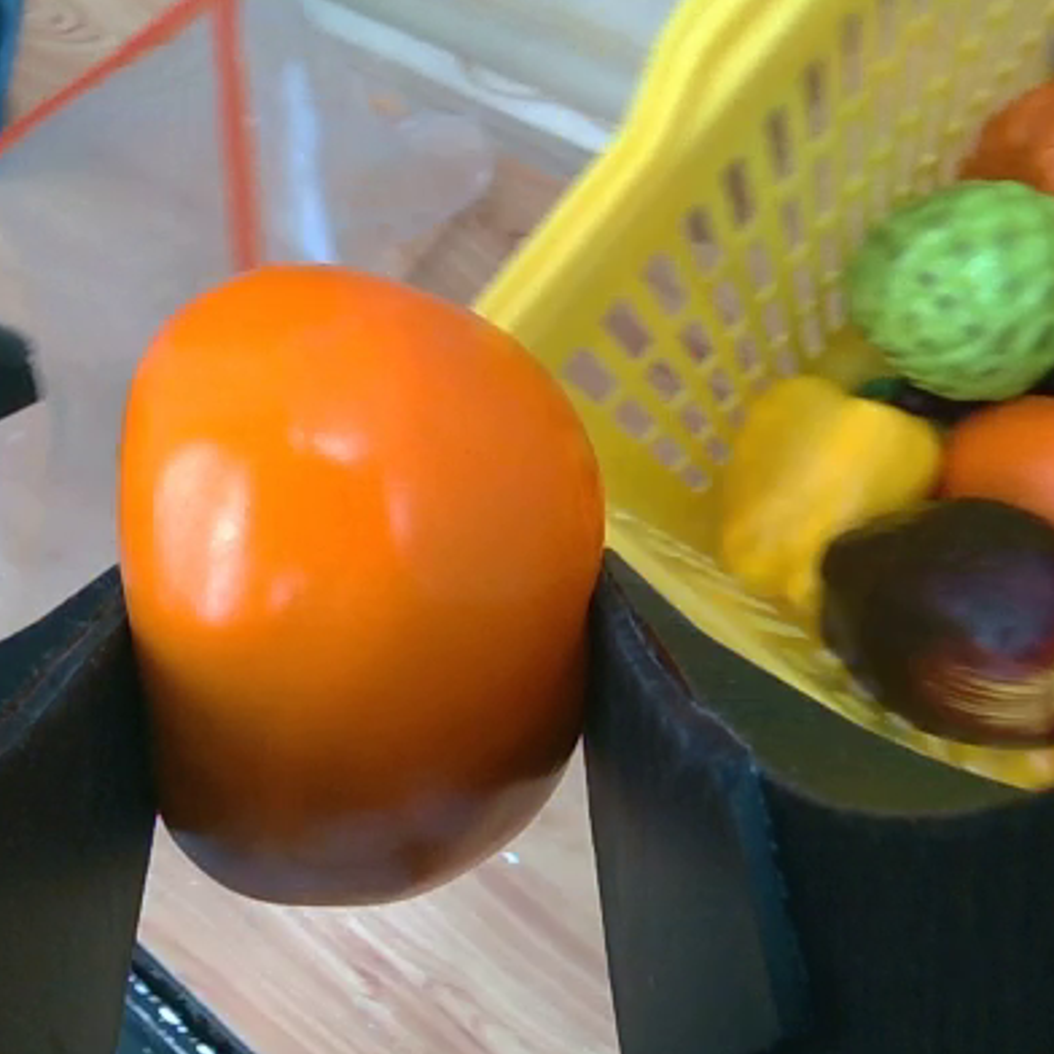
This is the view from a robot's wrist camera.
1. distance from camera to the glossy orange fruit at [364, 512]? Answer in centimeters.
10.6 centimeters.
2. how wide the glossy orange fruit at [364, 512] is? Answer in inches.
2.1 inches.
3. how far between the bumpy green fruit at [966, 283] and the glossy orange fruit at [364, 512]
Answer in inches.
11.8 inches.
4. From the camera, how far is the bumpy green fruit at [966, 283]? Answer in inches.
13.3 inches.
